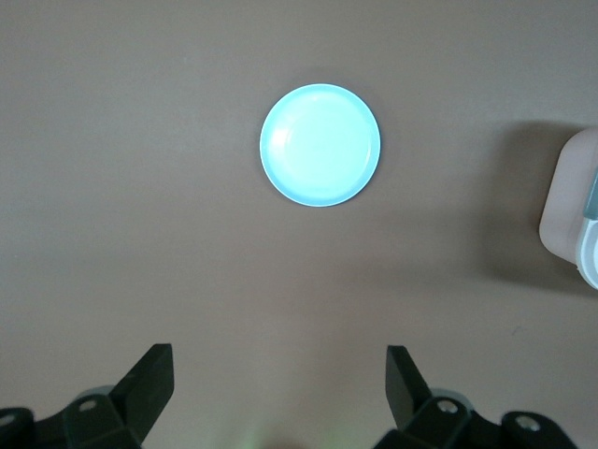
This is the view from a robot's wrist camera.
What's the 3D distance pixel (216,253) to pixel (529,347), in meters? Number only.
0.554

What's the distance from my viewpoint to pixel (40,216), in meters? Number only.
0.627

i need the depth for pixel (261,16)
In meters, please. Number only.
0.548

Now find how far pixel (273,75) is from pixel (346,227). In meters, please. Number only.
0.266

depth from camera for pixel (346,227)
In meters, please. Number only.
0.595

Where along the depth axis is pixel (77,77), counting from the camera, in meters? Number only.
0.582

